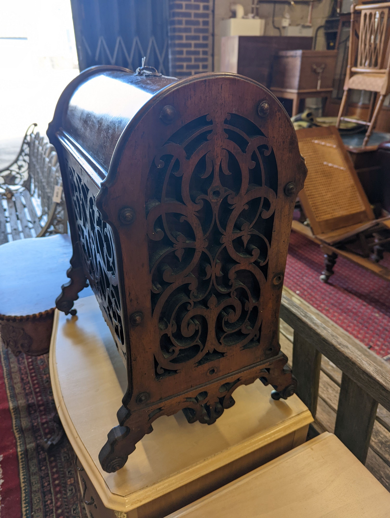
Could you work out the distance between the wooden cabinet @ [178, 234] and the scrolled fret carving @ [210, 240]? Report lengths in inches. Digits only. 2.8
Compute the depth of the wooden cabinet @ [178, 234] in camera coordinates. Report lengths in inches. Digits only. 33.3
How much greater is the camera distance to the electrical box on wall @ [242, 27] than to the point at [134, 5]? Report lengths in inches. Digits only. 30.2
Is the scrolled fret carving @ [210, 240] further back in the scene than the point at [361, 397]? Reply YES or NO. NO.
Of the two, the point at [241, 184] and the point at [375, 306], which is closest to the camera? point at [241, 184]
